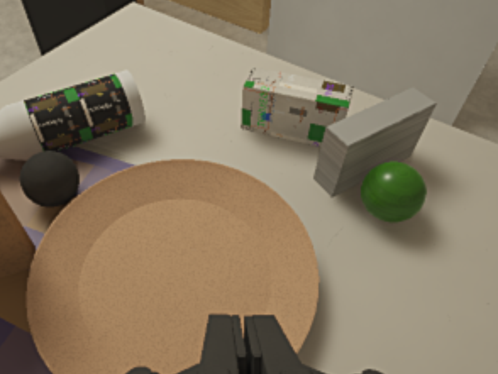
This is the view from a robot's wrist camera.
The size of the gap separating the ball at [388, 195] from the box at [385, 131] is 10 millimetres.
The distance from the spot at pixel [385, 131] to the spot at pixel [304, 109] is 91 millimetres.
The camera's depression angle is 50°.
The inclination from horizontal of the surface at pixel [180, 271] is 0°.
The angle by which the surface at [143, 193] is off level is 26°.
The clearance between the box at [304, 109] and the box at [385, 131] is 19 millimetres.
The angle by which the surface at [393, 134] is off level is 89°.
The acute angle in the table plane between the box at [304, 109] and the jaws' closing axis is 19°.
